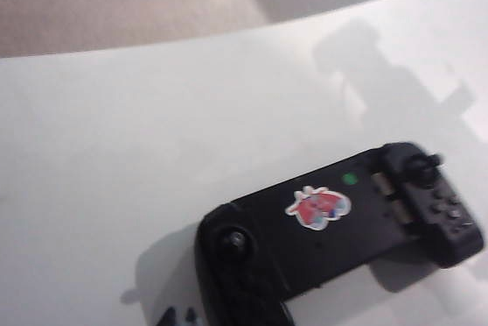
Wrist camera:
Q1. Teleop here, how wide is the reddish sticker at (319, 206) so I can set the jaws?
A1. I'd estimate 1.5 in.

